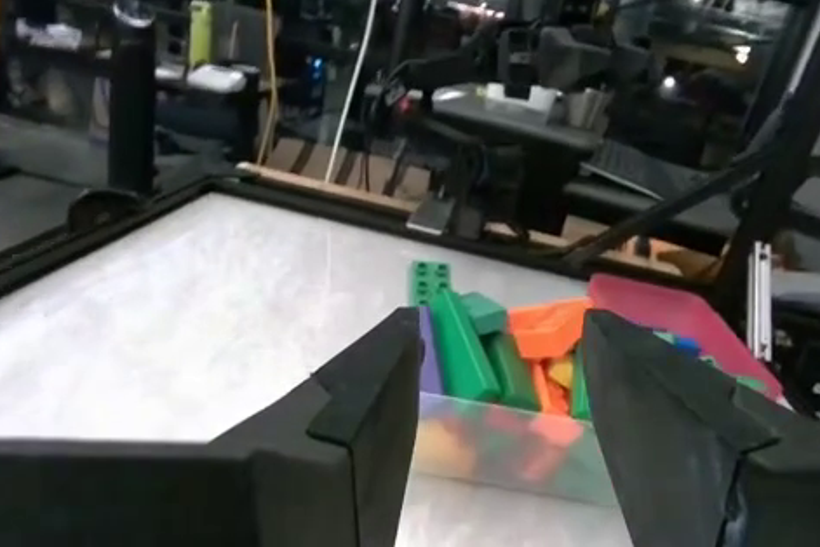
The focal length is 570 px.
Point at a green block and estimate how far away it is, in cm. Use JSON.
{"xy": [470, 382], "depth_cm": 35.7}
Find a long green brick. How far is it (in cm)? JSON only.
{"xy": [517, 389], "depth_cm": 35.9}
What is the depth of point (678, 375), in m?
0.075
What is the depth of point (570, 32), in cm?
60.2
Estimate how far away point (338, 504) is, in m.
0.056
